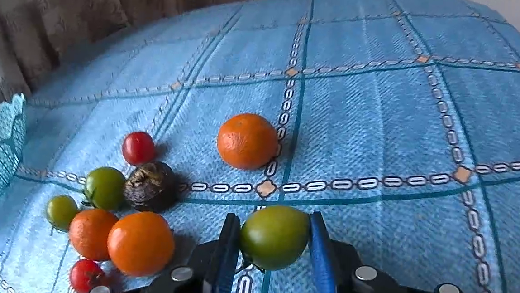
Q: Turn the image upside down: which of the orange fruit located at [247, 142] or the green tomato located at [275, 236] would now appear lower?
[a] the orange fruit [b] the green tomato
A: [a] the orange fruit
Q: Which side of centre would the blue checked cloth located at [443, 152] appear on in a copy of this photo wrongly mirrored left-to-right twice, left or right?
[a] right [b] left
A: [a] right
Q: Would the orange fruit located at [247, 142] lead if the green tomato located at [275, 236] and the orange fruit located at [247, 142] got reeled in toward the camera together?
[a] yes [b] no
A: [b] no
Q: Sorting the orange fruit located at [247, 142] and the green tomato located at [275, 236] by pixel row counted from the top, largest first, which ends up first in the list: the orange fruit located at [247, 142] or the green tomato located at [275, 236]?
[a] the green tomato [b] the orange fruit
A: [a] the green tomato
